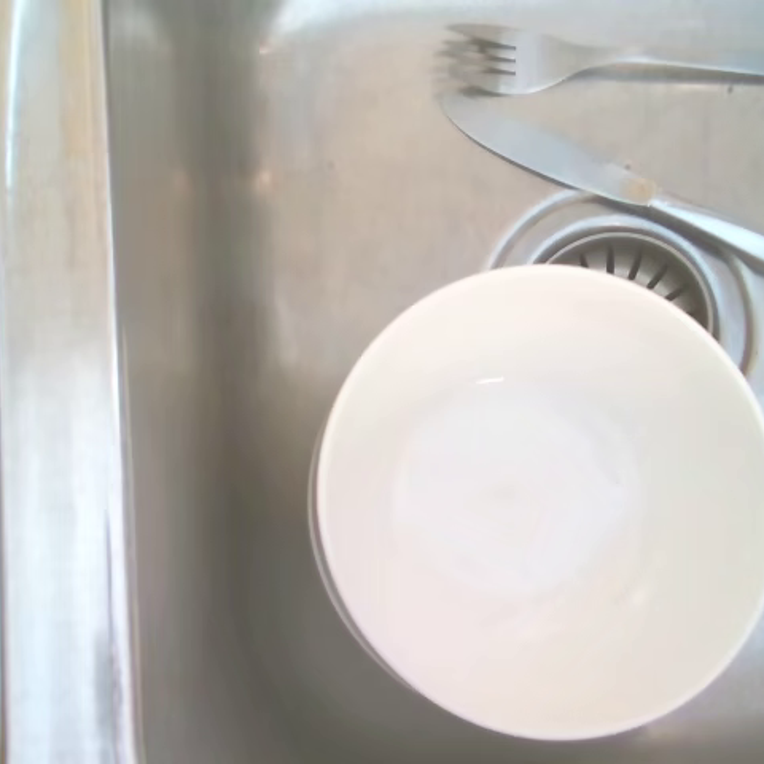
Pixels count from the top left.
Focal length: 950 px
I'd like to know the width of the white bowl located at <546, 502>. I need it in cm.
15.0
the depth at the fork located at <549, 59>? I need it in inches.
16.5
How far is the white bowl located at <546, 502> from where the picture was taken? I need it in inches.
13.2
